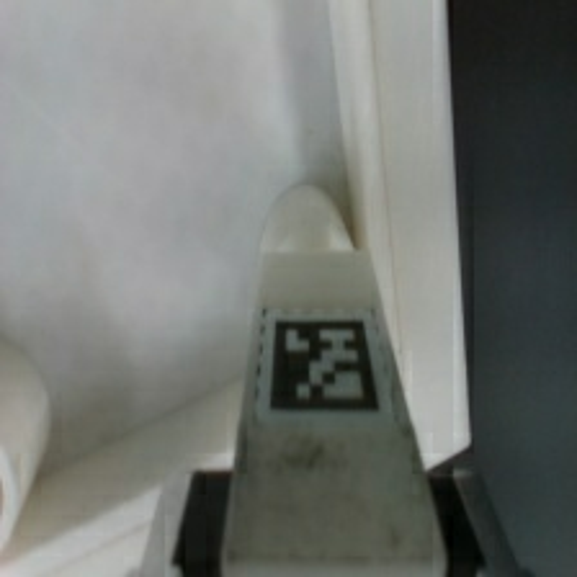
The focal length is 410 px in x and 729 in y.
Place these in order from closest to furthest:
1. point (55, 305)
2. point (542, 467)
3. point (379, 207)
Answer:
1. point (379, 207)
2. point (55, 305)
3. point (542, 467)

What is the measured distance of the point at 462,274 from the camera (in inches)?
6.35

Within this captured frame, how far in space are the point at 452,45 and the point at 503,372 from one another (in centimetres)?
8.2

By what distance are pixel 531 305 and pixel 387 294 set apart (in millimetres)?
78

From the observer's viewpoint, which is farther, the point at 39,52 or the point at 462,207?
the point at 462,207

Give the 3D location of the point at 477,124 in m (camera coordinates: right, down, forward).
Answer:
(0.067, -0.033, 0.149)

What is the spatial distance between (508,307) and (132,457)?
150 mm

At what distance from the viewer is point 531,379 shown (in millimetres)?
175

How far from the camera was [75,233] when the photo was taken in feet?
0.454

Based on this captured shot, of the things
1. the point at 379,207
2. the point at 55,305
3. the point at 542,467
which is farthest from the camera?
the point at 542,467

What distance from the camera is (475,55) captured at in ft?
0.470

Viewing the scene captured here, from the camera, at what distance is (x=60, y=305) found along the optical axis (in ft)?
0.469

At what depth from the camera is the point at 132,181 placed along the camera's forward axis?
137 mm

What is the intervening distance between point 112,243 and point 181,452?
0.155 ft

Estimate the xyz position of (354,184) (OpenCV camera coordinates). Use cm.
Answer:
(2.0, -1.8, 13.2)

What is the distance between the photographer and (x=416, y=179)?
0.122m

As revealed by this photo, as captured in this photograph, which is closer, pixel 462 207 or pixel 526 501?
pixel 462 207

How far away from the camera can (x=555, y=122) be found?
0.152 meters

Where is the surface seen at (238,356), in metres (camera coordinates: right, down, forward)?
(-0.021, 0.016, 0.154)

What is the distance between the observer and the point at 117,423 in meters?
0.154

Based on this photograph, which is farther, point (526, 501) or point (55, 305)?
point (526, 501)

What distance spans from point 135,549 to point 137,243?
0.192 feet
